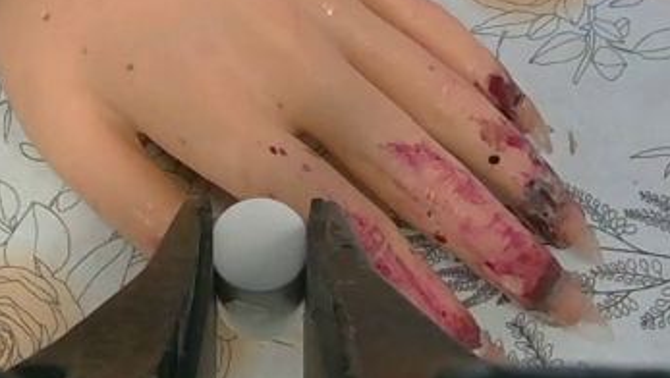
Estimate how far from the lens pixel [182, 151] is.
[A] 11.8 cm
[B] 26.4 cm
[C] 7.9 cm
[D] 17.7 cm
[D] 17.7 cm

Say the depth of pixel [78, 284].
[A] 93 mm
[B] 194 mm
[B] 194 mm

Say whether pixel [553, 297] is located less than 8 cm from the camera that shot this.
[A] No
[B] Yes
[A] No

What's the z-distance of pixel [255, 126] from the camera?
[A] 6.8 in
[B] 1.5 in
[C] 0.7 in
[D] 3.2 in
[A] 6.8 in

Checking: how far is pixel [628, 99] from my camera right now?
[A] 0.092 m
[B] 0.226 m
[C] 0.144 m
[B] 0.226 m

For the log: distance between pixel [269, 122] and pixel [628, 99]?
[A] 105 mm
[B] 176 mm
[A] 105 mm

